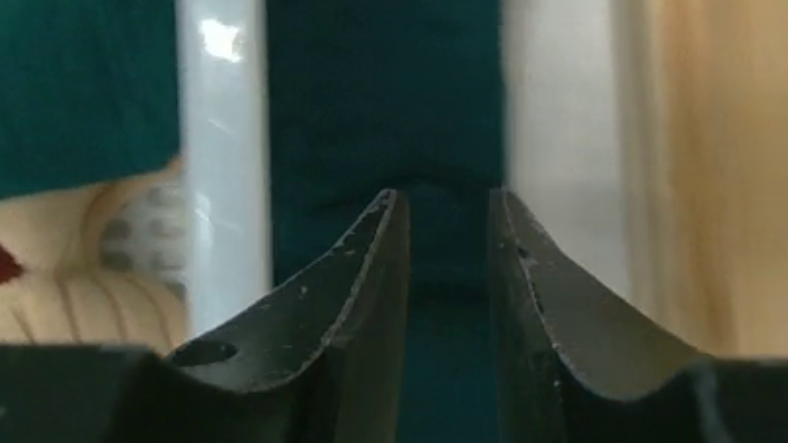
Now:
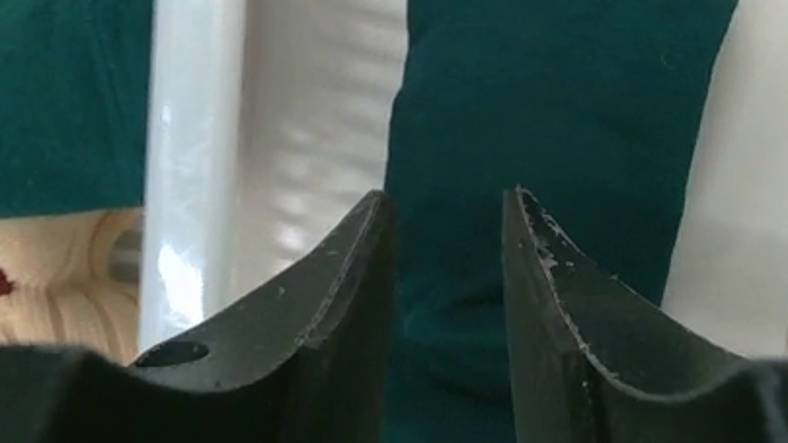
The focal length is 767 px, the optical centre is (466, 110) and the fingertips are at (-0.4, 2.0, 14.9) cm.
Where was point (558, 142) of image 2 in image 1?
[388, 54]
